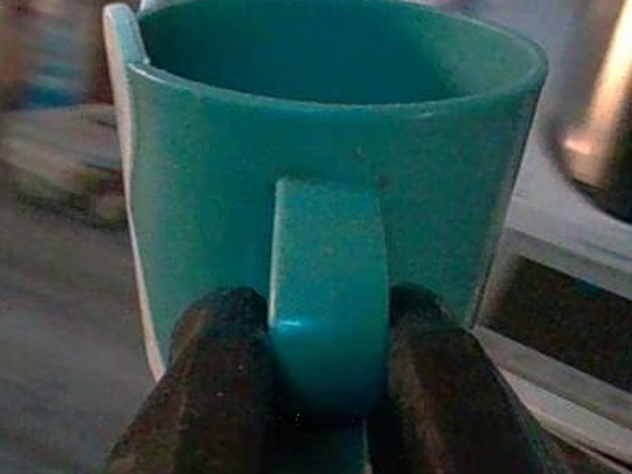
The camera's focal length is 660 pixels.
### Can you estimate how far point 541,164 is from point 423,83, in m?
0.271 metres

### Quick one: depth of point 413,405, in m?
0.067 metres

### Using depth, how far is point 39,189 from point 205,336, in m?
0.427 metres

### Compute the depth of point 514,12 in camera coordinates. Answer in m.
0.468 metres

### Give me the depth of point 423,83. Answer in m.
0.164 metres

